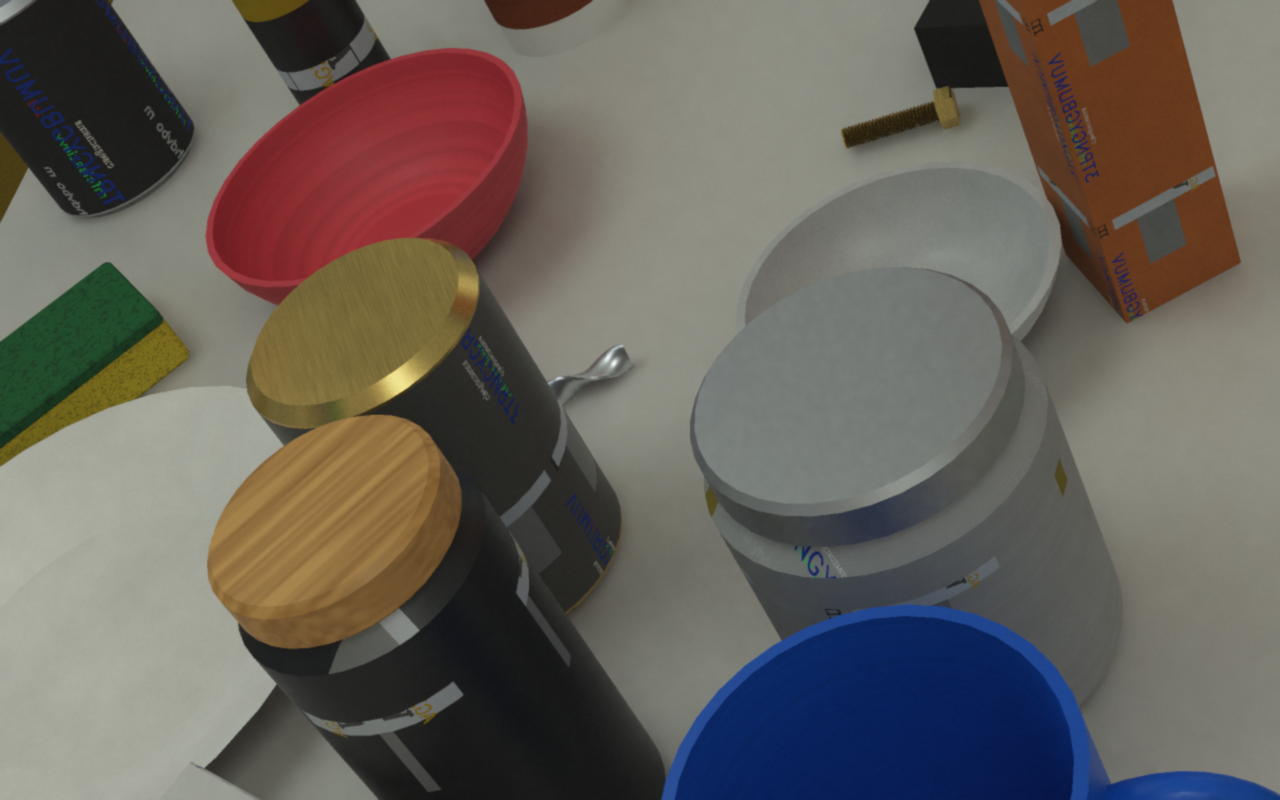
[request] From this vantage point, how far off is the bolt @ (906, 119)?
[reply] around 670mm
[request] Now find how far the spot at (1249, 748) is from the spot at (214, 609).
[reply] around 345mm
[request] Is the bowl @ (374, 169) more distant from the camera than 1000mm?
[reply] no
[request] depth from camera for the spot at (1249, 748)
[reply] around 456mm
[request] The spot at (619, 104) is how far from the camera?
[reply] around 768mm
